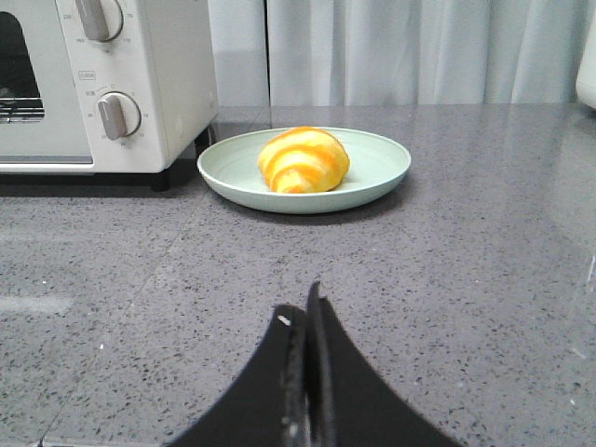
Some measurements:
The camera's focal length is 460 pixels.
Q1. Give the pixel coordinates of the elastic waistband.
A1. I can't answer that: there isn't an elastic waistband in the photo.

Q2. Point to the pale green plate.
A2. [378, 172]

